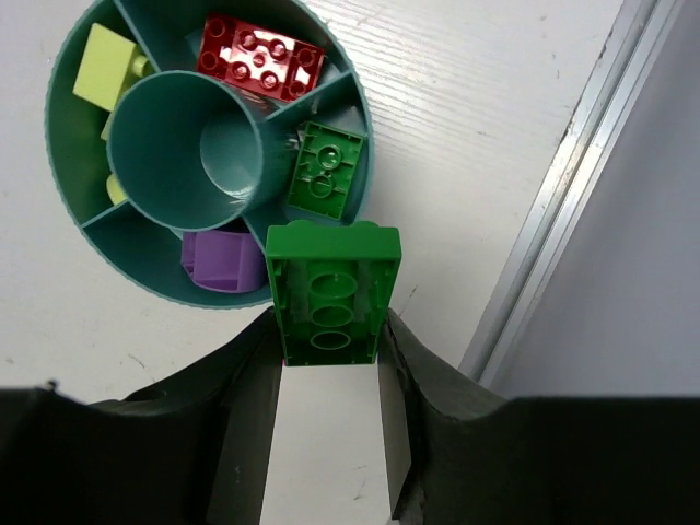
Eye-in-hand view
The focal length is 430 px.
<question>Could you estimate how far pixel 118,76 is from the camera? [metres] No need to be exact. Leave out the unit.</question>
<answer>0.19</answer>
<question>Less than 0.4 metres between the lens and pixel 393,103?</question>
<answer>yep</answer>
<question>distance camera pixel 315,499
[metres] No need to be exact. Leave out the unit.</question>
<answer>0.36</answer>
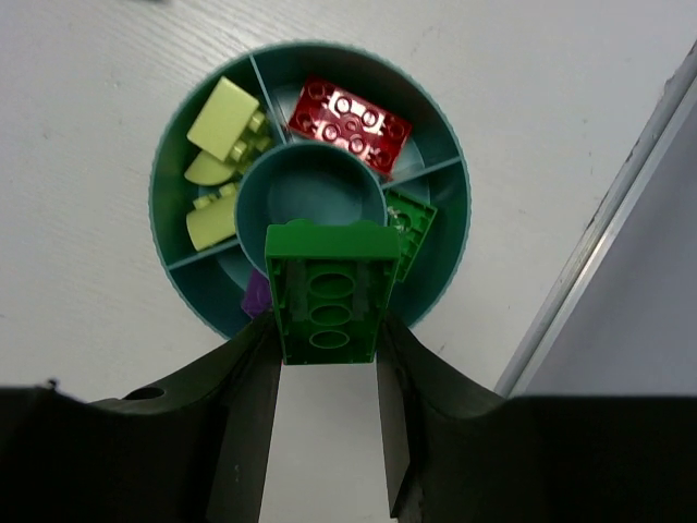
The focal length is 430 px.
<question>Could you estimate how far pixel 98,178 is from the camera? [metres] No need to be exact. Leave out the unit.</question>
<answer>0.28</answer>
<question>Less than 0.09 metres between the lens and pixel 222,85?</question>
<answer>nope</answer>
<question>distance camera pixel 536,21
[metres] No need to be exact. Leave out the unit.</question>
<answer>0.27</answer>
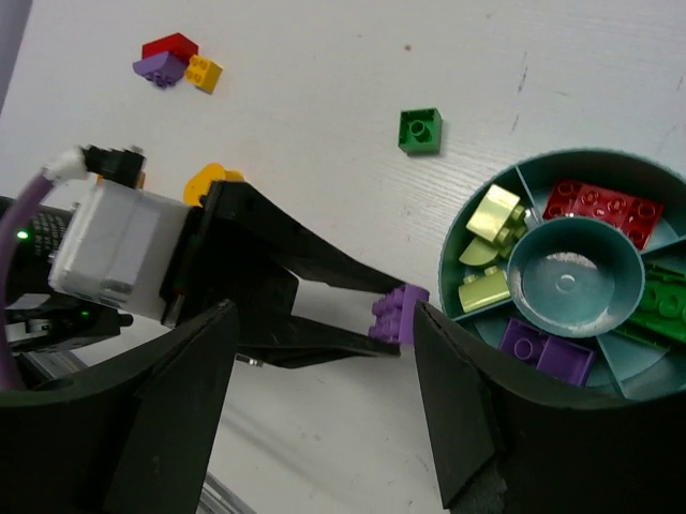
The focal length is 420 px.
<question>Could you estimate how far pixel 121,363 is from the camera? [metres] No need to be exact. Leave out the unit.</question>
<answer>0.09</answer>
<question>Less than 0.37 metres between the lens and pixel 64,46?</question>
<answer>nope</answer>
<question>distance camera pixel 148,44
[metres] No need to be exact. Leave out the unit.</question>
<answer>0.51</answer>
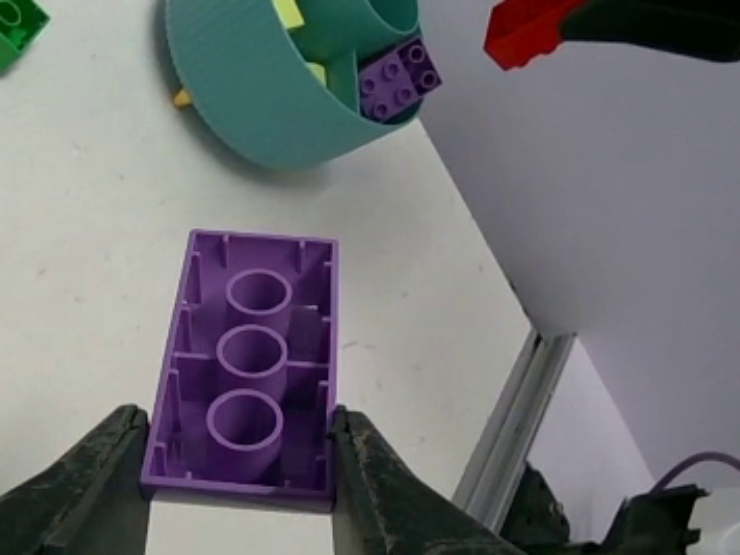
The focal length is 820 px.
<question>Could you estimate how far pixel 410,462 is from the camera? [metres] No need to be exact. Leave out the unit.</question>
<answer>0.56</answer>
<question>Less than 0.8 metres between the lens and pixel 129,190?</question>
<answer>yep</answer>
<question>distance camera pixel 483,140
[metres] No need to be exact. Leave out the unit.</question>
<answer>0.75</answer>
